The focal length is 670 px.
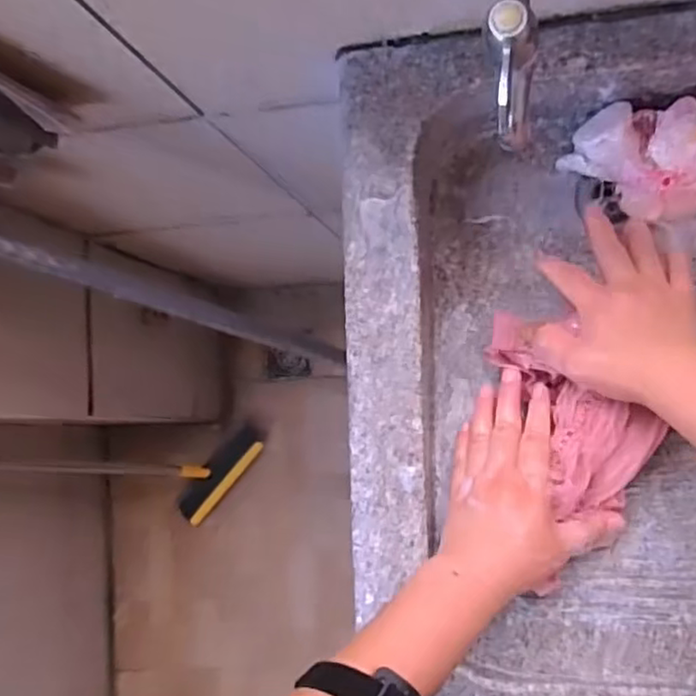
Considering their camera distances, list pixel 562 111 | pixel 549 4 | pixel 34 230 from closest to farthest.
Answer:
1. pixel 549 4
2. pixel 562 111
3. pixel 34 230

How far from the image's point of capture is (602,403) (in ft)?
1.56

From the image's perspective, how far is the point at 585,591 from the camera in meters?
0.48

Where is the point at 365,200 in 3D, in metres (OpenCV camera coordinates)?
(0.017, -0.114, 0.547)

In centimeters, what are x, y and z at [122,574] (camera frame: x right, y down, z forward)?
(-46.2, 47.7, 143.0)

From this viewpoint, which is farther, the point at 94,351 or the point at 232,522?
the point at 232,522

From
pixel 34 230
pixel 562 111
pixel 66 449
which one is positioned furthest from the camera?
pixel 66 449

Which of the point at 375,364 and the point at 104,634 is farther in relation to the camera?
the point at 104,634

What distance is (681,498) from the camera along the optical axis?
0.48 m

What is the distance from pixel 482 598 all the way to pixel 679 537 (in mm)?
174

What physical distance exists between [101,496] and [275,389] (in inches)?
17.04

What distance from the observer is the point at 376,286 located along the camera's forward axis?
1.753 ft

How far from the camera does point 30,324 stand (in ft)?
3.10

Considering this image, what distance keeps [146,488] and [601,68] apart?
1.19 meters

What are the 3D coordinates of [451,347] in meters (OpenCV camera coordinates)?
(0.092, 0.001, 0.580)

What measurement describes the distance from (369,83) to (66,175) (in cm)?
44.1

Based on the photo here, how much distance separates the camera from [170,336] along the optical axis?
4.104ft

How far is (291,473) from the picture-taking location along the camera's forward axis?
4.621 feet

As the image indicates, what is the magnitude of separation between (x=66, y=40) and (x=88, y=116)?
0.10m

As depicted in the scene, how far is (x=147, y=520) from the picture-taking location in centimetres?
141.5

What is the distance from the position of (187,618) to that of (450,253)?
114.2 cm

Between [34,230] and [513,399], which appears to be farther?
[34,230]

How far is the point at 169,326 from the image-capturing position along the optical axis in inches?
48.94
